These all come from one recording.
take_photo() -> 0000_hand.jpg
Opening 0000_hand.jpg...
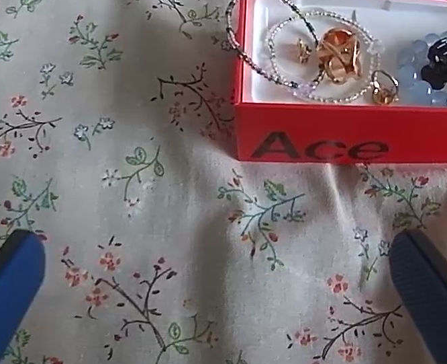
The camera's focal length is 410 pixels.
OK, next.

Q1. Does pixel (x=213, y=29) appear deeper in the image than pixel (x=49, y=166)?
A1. yes

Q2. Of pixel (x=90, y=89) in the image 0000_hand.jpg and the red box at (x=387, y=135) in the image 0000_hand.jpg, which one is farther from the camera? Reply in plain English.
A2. Pixel (x=90, y=89) in the image 0000_hand.jpg.

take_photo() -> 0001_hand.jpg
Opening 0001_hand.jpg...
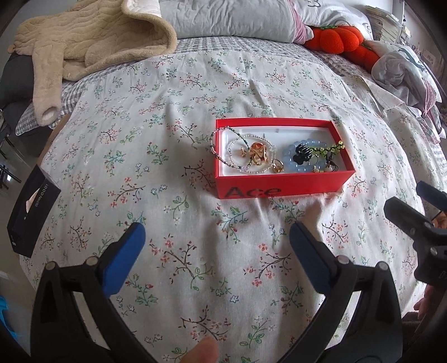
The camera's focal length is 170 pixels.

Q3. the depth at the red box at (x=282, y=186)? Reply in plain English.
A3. Its depth is about 7.6 in.

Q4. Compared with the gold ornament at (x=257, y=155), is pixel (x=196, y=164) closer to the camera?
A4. no

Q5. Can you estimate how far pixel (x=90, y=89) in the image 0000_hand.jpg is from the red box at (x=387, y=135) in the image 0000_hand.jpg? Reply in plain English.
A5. Just about 6.7 in.

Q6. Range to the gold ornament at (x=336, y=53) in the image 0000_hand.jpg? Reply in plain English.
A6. Maybe 7.7 in.

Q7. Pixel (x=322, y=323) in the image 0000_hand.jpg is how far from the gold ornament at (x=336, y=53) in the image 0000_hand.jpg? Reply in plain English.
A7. Somewhere around 5.2 in.

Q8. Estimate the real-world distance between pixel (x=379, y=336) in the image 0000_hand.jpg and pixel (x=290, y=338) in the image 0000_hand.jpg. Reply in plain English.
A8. 1.7 in

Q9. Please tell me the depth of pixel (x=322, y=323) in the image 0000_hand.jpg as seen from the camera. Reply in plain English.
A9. The depth is 7.4 in.

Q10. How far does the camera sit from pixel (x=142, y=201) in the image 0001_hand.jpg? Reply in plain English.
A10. Roughly 8.6 in.

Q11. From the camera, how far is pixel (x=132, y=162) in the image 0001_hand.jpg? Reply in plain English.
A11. Pixel (x=132, y=162) in the image 0001_hand.jpg sits about 10.0 in away.

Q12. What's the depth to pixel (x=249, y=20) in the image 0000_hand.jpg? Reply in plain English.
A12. 8.1 in.

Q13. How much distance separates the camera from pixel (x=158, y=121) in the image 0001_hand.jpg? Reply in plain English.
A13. Approximately 11.8 in.

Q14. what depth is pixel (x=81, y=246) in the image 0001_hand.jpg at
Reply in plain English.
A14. Pixel (x=81, y=246) in the image 0001_hand.jpg sits about 7.0 in away.

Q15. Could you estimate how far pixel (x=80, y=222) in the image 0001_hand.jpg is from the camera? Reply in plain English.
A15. 7.8 in or so.

